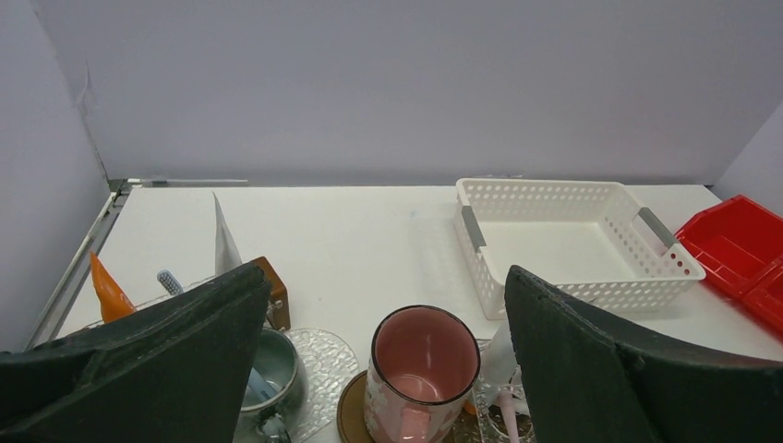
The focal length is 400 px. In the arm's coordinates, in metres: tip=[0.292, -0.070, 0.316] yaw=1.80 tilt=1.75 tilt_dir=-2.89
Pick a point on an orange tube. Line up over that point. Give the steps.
Orange tube: pixel (109, 288)
Going straight down, the gripper lands: below the picture
Error right in the picture ≈ -0.214 m
Error up in the picture ≈ 0.108 m
Picture right, in the arm's axes = (cos(yaw), sin(yaw)) = (cos(1.80), sin(1.80)) = (-0.227, 0.974)
Picture up, in the arm's axes = (-sin(yaw), cos(yaw)) = (-0.974, -0.227)
Move = error right × picture right + error up × picture up = -0.214 × (-0.227, 0.974) + 0.108 × (-0.974, -0.227) = (-0.057, -0.233) m
Goal = tip + move = (0.292, -0.070) + (-0.057, -0.233) = (0.235, -0.303) m
Length of the move = √((-0.057)² + (-0.233)²) = 0.240 m
Already lined up (within 0.02 m)? 0.240 ≥ 0.02, so no
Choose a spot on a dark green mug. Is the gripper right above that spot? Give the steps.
Dark green mug: pixel (271, 369)
Going straight down, the gripper lands: below the picture
Error right in the picture ≈ -0.086 m
Error up in the picture ≈ 0.096 m
Picture right, in the arm's axes = (cos(yaw), sin(yaw)) = (cos(1.80), sin(1.80)) = (-0.227, 0.974)
Picture up, in the arm's axes = (-sin(yaw), cos(yaw)) = (-0.974, -0.227)
Move = error right × picture right + error up × picture up = -0.086 × (-0.227, 0.974) + 0.096 × (-0.974, -0.227) = (-0.074, -0.106) m
Goal = tip + move = (0.292, -0.070) + (-0.074, -0.106) = (0.218, -0.176) m
Length of the move = √((-0.074)² + (-0.106)²) = 0.129 m
Lined up (within 0.02 m)? 0.129 ≥ 0.02, so no
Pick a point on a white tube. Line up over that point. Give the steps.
White tube: pixel (223, 242)
Going straight down, the gripper lands: below the picture
Error right in the picture ≈ -0.133 m
Error up in the picture ≈ 0.154 m
Picture right, in the arm's axes = (cos(yaw), sin(yaw)) = (cos(1.80), sin(1.80)) = (-0.227, 0.974)
Picture up, in the arm's axes = (-sin(yaw), cos(yaw)) = (-0.974, -0.227)
Move = error right × picture right + error up × picture up = -0.133 × (-0.227, 0.974) + 0.154 × (-0.974, -0.227) = (-0.120, -0.164) m
Goal = tip + move = (0.292, -0.070) + (-0.120, -0.164) = (0.172, -0.234) m
Length of the move = √((-0.120)² + (-0.164)²) = 0.203 m
Already lined up (within 0.02 m)? 0.203 ≥ 0.02, so no
